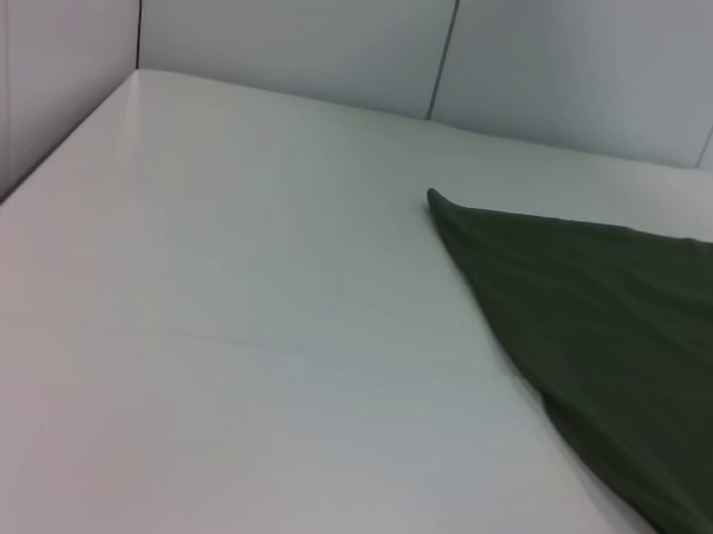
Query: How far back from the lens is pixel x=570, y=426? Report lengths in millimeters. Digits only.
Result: 356
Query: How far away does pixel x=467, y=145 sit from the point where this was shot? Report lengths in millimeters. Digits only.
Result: 850
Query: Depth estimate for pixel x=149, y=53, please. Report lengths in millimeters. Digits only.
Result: 855
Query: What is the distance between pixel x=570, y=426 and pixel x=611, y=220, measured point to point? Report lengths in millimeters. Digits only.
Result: 388
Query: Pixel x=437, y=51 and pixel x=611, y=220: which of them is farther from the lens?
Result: pixel x=437, y=51
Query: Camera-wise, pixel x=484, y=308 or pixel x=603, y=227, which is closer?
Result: pixel x=484, y=308
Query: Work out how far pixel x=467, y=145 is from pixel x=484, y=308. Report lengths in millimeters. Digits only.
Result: 436
